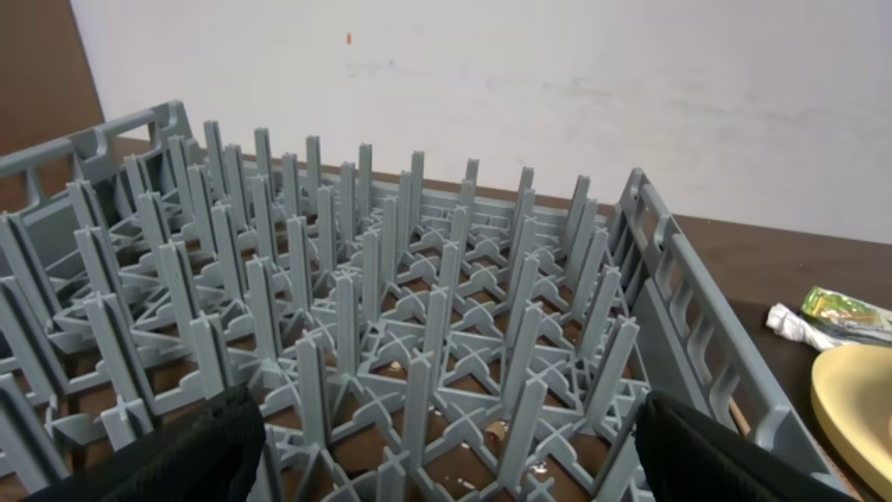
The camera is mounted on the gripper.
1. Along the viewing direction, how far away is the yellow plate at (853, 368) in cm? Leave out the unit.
35
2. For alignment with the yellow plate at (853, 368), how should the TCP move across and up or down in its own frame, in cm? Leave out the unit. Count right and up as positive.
(32, -16)
